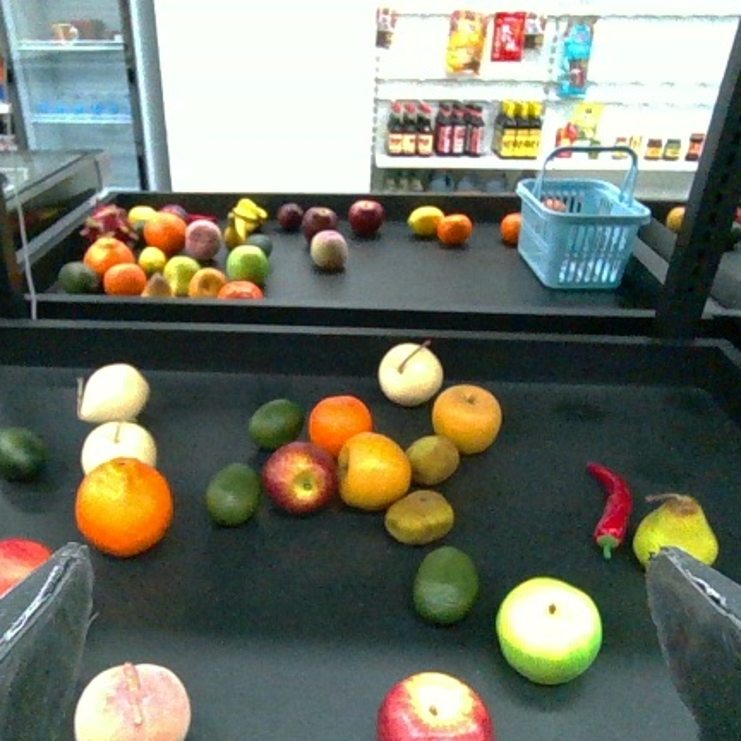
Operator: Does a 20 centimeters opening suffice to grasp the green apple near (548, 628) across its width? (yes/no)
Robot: Yes.
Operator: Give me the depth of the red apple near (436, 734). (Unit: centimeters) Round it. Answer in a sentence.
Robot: I'd say 47 centimeters.
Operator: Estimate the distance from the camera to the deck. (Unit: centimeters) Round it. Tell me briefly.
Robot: About 62 centimeters from the camera.
